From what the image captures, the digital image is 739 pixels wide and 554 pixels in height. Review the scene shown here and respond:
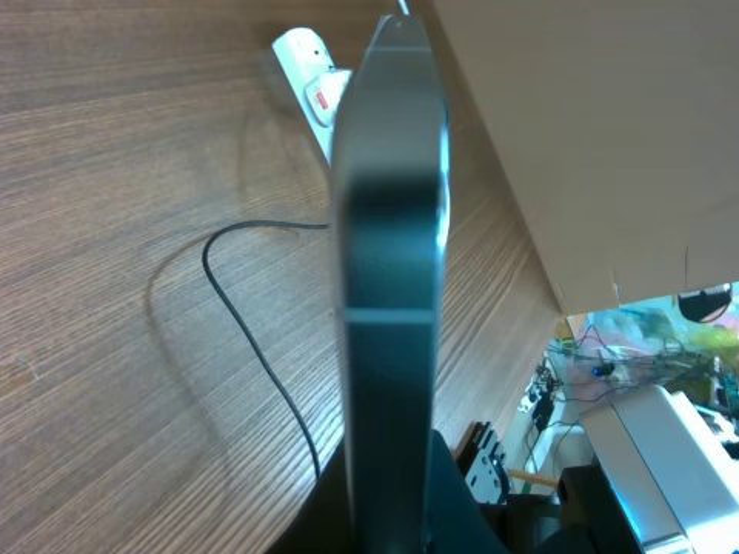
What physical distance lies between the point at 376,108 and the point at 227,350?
0.393 meters

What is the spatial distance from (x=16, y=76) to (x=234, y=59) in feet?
0.636

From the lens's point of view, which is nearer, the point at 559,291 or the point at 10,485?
the point at 10,485

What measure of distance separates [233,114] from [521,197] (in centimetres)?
58.3

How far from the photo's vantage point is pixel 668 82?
696 millimetres

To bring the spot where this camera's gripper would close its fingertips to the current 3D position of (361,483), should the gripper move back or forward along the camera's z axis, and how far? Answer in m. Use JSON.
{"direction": "back", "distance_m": 0.035}

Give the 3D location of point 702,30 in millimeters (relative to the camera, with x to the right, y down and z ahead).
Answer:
(454, -337, 651)

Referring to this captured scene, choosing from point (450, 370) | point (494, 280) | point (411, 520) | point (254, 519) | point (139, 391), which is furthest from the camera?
point (494, 280)

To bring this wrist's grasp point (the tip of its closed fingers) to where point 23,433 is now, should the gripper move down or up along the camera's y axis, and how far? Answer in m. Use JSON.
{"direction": "down", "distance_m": 0.059}

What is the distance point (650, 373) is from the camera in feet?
7.957

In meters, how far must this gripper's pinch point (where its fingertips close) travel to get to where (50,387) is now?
0.306

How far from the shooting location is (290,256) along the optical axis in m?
0.485

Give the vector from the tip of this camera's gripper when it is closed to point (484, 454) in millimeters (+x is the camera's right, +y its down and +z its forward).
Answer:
(138, 186, 514)

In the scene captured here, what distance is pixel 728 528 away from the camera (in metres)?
0.096

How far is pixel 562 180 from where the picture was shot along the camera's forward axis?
83.9cm

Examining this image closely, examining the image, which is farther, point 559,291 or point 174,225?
point 559,291

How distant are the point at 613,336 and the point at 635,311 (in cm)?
18.1

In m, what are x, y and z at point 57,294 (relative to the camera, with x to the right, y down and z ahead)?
(-0.204, 0.012, 0.335)

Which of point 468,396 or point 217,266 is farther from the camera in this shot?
point 468,396

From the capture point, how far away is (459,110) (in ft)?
2.667

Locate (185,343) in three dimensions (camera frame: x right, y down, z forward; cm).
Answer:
(-14.1, 5.1, 39.0)

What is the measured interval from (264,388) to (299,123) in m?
0.278

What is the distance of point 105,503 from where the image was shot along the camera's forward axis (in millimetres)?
327

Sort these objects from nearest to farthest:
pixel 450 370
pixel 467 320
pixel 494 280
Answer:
pixel 450 370 < pixel 467 320 < pixel 494 280

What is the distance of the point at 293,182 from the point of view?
1.667 feet

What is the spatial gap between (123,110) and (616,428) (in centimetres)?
40.9

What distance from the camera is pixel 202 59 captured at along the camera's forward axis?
18.16 inches
